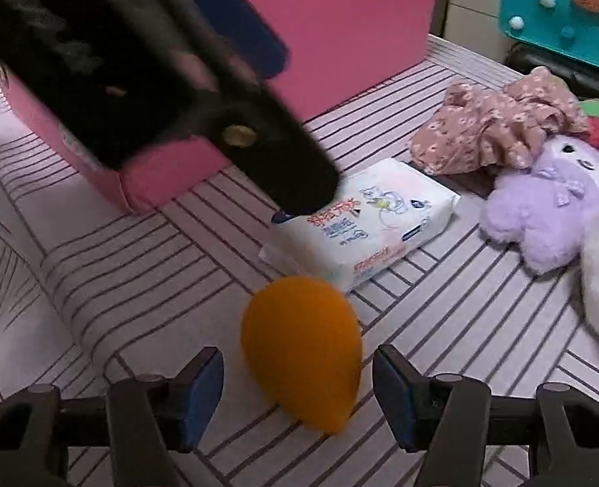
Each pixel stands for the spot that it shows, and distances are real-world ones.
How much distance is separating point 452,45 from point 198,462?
15.81 inches

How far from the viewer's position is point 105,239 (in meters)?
0.216

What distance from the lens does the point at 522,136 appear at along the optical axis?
0.220 metres

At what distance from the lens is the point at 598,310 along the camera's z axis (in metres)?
0.169

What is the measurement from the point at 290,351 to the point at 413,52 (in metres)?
0.288

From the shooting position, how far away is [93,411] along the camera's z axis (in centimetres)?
9.1

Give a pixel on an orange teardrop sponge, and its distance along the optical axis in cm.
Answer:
(304, 351), 14.4 cm

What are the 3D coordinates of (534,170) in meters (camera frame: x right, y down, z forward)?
(0.116, -0.036, 0.219)

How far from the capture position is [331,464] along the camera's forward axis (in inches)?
5.73

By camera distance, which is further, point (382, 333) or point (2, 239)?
point (2, 239)

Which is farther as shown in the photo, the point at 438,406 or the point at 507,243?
the point at 507,243

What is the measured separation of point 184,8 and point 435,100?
0.925ft

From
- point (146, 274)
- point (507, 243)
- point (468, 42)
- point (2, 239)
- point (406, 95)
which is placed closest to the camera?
point (146, 274)

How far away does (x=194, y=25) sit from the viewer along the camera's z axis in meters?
0.076

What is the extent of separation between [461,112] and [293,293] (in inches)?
6.06

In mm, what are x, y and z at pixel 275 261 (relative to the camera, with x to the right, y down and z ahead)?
(-10, 7, 202)

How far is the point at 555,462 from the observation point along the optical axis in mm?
63

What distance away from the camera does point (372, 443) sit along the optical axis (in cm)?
15.1
